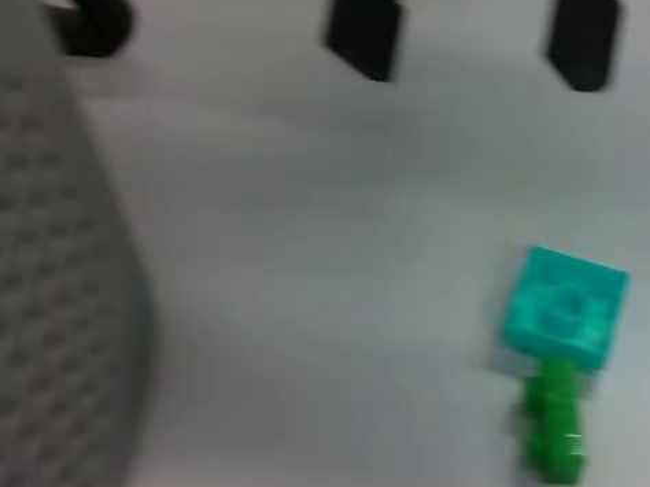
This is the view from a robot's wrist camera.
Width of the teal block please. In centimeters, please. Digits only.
3.1

